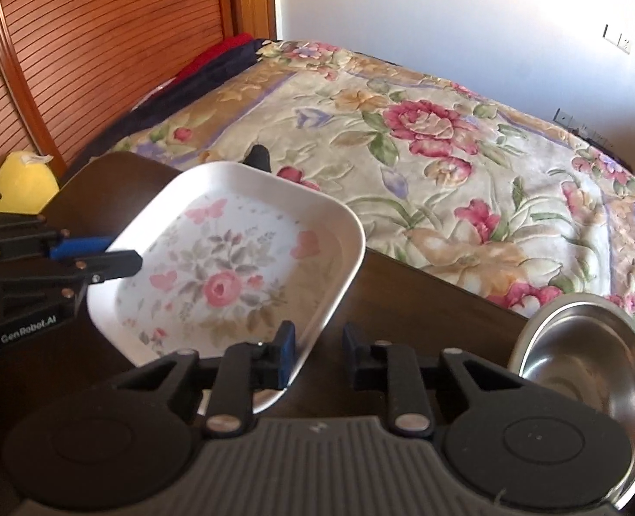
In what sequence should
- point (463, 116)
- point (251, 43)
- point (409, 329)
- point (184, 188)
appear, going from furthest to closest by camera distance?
1. point (251, 43)
2. point (463, 116)
3. point (184, 188)
4. point (409, 329)

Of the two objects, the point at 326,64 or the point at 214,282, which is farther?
the point at 326,64

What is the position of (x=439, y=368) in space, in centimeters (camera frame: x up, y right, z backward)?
(-3.2, 3.5, -8.5)

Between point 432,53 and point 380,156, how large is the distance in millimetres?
1247

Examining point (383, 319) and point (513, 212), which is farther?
point (513, 212)

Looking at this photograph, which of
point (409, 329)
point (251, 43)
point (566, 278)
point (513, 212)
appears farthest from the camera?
point (251, 43)

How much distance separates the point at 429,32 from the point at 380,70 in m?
0.773

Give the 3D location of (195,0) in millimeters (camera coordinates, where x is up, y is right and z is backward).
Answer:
(756, -362, -665)

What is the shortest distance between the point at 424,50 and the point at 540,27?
674 mm

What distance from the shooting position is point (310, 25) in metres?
1.595

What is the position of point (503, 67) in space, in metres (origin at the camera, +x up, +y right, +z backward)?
(0.983, 0.962, -1.237)

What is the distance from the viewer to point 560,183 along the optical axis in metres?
0.643

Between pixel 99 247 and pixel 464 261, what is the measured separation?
20.90 inches

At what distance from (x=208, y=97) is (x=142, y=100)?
19.7cm

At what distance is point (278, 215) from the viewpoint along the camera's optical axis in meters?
0.214

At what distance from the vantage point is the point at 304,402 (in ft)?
0.497

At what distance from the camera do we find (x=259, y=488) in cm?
4.0

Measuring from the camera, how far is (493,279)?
1.628 ft

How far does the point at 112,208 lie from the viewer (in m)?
0.231

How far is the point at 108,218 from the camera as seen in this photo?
8.83 inches

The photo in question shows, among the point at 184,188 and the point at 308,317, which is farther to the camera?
the point at 184,188

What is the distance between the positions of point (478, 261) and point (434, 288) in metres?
0.399

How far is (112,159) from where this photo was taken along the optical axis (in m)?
0.270
